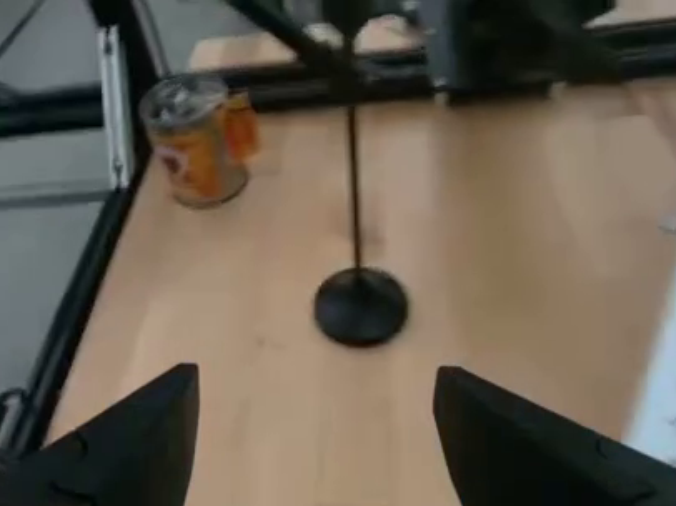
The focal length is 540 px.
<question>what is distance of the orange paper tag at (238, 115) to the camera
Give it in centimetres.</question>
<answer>44.5</answer>
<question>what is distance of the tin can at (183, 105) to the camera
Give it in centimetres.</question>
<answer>44.4</answer>
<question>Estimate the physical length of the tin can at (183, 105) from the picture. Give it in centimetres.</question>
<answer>11.2</answer>
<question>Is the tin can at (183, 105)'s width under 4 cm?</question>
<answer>No.</answer>
